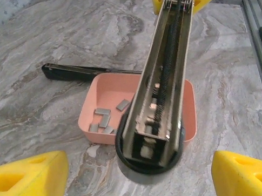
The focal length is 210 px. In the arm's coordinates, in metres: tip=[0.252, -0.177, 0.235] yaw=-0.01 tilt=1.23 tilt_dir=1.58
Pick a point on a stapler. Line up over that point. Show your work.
Stapler: at (164, 78)
Spot straight below the gripper: (139, 163)
Error right in the picture ≈ 0.014 m
Error up in the picture ≈ 0.036 m
Picture right, in the arm's axes = (cos(yaw), sin(yaw)) = (cos(-0.01), sin(-0.01)) = (1.000, -0.010)
Picture up, in the arm's axes = (-sin(yaw), cos(yaw)) = (0.010, 1.000)
Move = error right × picture right + error up × picture up = 0.014 × (1.000, -0.010) + 0.036 × (0.010, 1.000) = (0.014, 0.036) m
Target = tip + move = (0.252, -0.177) + (0.014, 0.036) = (0.266, -0.141) m
Distance to move = √(0.014² + 0.036²) = 0.039 m
Lined up already (within 0.02 m)? 0.039 ≥ 0.02, so no
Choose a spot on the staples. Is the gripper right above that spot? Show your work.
Staples: at (104, 118)
Spot straight below the gripper: (139, 163)
Error right in the picture ≈ -0.073 m
Error up in the picture ≈ 0.180 m
Picture right, in the arm's axes = (cos(yaw), sin(yaw)) = (cos(-0.01), sin(-0.01)) = (1.000, -0.010)
Picture up, in the arm's axes = (-sin(yaw), cos(yaw)) = (0.010, 1.000)
Move = error right × picture right + error up × picture up = -0.073 × (1.000, -0.010) + 0.180 × (0.010, 1.000) = (-0.071, 0.181) m
Target = tip + move = (0.252, -0.177) + (-0.071, 0.181) = (0.181, 0.004) m
Distance to move = √((-0.071)² + 0.181²) = 0.194 m
Lined up (within 0.02 m)? 0.194 ≥ 0.02, so no
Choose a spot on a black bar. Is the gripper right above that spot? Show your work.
Black bar: at (85, 70)
Spot straight below the gripper: (139, 163)
Error right in the picture ≈ -0.121 m
Error up in the picture ≈ 0.290 m
Picture right, in the arm's axes = (cos(yaw), sin(yaw)) = (cos(-0.01), sin(-0.01)) = (1.000, -0.010)
Picture up, in the arm's axes = (-sin(yaw), cos(yaw)) = (0.010, 1.000)
Move = error right × picture right + error up × picture up = -0.121 × (1.000, -0.010) + 0.290 × (0.010, 1.000) = (-0.118, 0.291) m
Target = tip + move = (0.252, -0.177) + (-0.118, 0.291) = (0.134, 0.114) m
Distance to move = √((-0.118)² + 0.291²) = 0.314 m
Lined up (within 0.02 m)? 0.314 ≥ 0.02, so no
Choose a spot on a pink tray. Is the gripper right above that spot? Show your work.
Pink tray: at (122, 86)
Spot straight below the gripper: (139, 163)
Error right in the picture ≈ -0.043 m
Error up in the picture ≈ 0.252 m
Picture right, in the arm's axes = (cos(yaw), sin(yaw)) = (cos(-0.01), sin(-0.01)) = (1.000, -0.010)
Picture up, in the arm's axes = (-sin(yaw), cos(yaw)) = (0.010, 1.000)
Move = error right × picture right + error up × picture up = -0.043 × (1.000, -0.010) + 0.252 × (0.010, 1.000) = (-0.040, 0.252) m
Target = tip + move = (0.252, -0.177) + (-0.040, 0.252) = (0.212, 0.075) m
Distance to move = √((-0.040)² + 0.252²) = 0.255 m
Lined up (within 0.02 m)? 0.255 ≥ 0.02, so no
